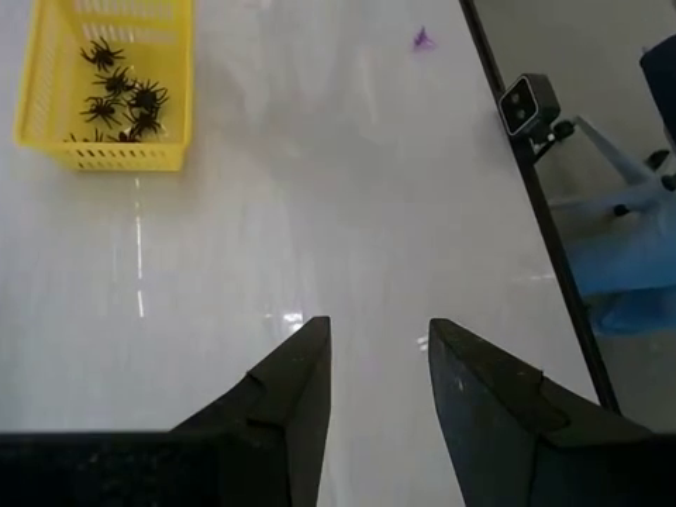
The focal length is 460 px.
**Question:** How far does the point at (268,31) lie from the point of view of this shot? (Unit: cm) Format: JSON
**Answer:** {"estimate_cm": 44.2}

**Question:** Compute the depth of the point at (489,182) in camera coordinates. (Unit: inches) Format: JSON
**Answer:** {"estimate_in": 17.1}

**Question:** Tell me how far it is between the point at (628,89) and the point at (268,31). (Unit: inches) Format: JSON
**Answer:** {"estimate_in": 68.5}

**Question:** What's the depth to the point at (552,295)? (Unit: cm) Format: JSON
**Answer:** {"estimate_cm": 40.6}

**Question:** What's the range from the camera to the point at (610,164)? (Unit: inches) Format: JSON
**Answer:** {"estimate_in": 58.0}

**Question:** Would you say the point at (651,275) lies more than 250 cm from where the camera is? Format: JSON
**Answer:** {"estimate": false}

